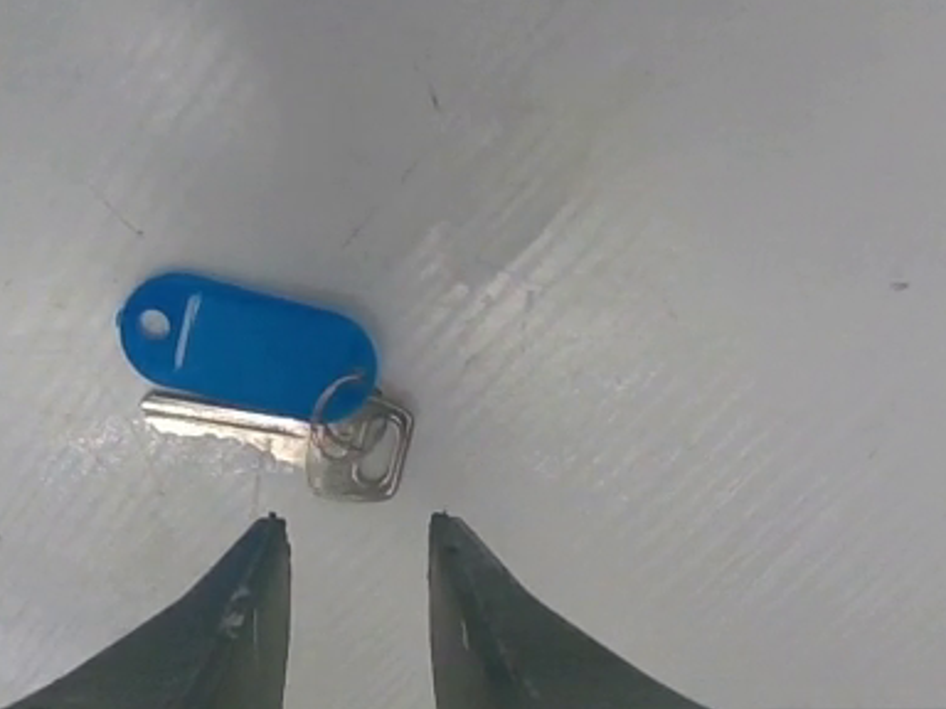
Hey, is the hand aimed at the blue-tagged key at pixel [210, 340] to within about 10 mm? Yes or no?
no
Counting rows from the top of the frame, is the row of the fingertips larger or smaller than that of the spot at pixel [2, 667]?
smaller
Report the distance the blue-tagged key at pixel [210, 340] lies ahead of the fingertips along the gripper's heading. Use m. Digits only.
0.045
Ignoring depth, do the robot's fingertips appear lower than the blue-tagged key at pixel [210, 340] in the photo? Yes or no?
yes
